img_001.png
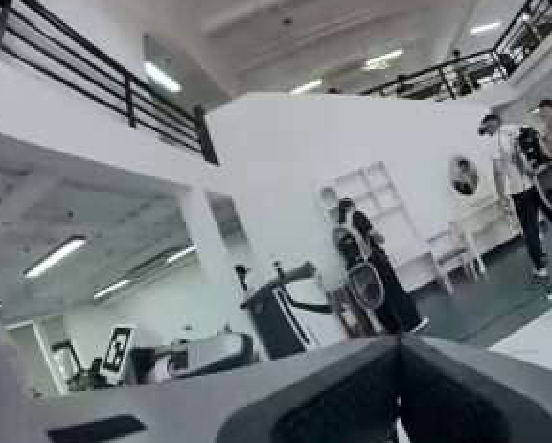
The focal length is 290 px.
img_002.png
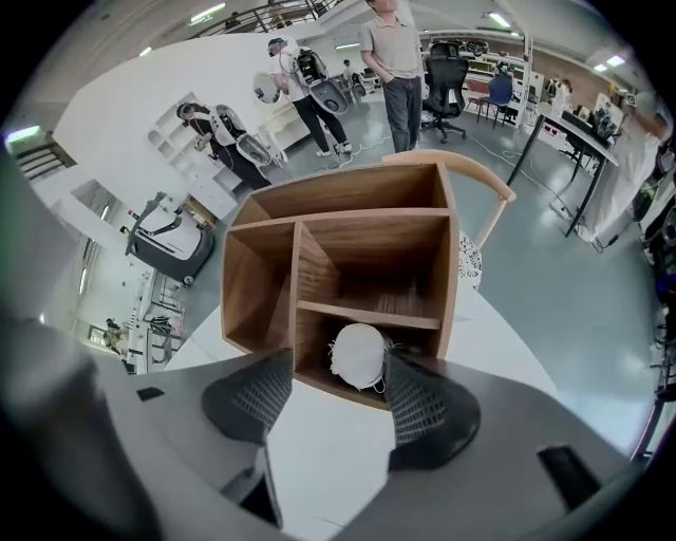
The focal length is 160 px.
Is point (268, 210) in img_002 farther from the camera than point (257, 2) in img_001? No
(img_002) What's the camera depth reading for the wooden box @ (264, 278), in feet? 0.6 ft
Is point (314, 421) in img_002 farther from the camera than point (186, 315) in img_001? No
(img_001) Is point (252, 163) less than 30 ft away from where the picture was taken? Yes
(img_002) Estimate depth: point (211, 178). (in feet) 6.0 ft
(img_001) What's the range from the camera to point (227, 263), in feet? 10.8 ft
